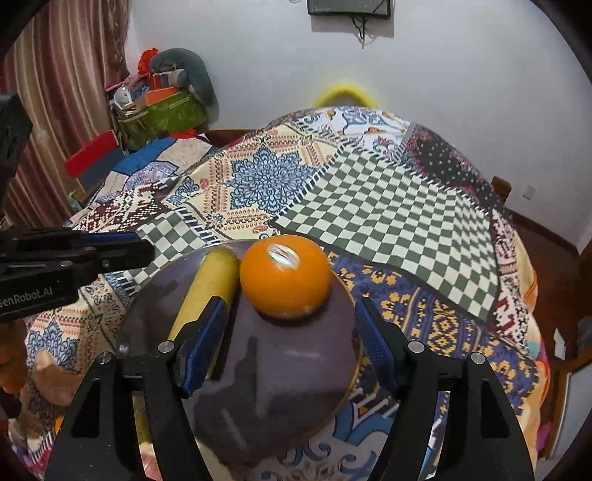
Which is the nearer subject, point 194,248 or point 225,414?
point 225,414

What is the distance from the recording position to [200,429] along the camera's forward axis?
0.107m

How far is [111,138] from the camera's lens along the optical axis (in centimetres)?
72.2

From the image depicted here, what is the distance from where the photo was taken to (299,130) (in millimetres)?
353

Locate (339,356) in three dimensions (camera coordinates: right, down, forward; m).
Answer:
(0.033, 0.073, 0.135)

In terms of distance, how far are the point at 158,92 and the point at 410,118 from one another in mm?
1457

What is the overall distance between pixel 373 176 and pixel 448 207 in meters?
0.116

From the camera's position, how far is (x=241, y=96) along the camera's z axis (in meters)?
1.216

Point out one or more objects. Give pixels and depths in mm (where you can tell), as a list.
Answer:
- patchwork quilt (389, 207): 258 mm
- white wall (426, 67)
- plate (281, 374): 137 mm
- yellow-green stick (207, 292)

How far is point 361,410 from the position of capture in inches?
4.45

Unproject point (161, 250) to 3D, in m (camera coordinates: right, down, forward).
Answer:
(-0.143, 0.006, 0.228)

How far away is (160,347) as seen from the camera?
0.227ft

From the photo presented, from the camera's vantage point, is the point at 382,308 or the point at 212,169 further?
the point at 212,169

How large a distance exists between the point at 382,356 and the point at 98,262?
0.143 meters

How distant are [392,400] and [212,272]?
16.2 centimetres

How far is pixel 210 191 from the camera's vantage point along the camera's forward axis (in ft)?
0.916

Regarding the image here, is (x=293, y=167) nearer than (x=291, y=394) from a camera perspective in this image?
No

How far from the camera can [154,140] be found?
45.69 inches
